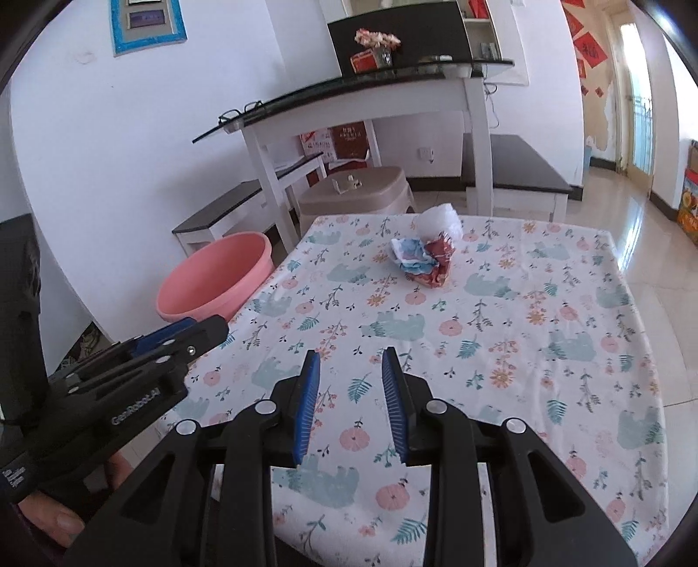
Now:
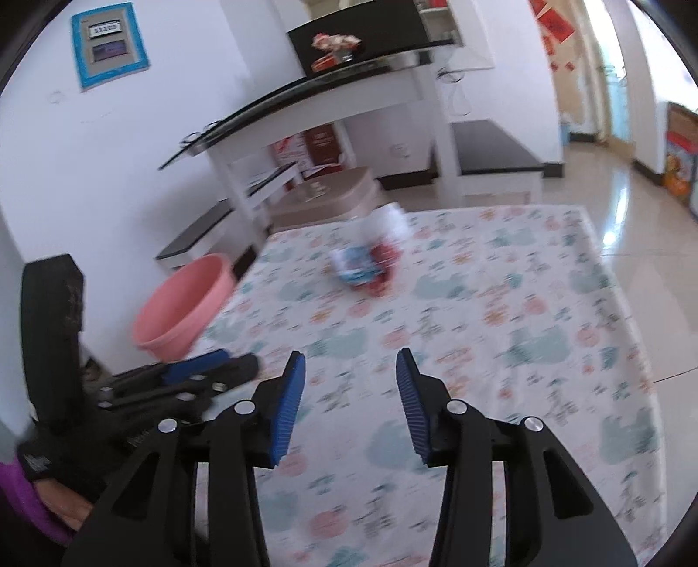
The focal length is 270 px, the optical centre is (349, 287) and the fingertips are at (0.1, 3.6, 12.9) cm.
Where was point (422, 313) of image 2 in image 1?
[474, 307]
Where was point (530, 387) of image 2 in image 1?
[566, 378]
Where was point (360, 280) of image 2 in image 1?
[418, 270]
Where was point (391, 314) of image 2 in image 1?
[445, 304]
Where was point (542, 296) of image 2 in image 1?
[574, 306]
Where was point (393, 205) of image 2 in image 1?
[448, 206]
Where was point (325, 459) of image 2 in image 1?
[384, 434]
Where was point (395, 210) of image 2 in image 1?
[450, 210]
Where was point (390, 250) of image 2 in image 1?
[448, 246]
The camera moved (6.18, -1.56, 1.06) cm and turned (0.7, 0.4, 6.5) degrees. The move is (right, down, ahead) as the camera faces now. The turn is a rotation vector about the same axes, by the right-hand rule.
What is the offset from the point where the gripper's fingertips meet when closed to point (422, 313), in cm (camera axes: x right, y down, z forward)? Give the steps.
Same point in image 1: (474, 307)
Lens distortion: too large to triangulate
Depth by eye ≈ 25.4 cm
Right of the camera ≈ 7.1 cm
Down from the camera ≈ 2.5 cm
Offset = (right, down, depth) − fingertips = (7.1, 2.5, 25.4) − (0.1, 3.6, 12.9) = (7.0, -1.1, 12.5) cm
Between the fingers? no
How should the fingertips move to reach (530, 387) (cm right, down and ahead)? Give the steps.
Same point in image 1: (566, 378)
Lens distortion: too large to triangulate
Depth by eye ≈ 15.9 cm
Right of the camera ≈ 13.7 cm
Down from the camera ≈ 7.5 cm
Offset = (right, down, depth) − fingertips = (13.7, 7.5, 15.9) − (0.1, 3.6, 12.9) = (13.6, 3.9, 3.0) cm
Between the fingers? no
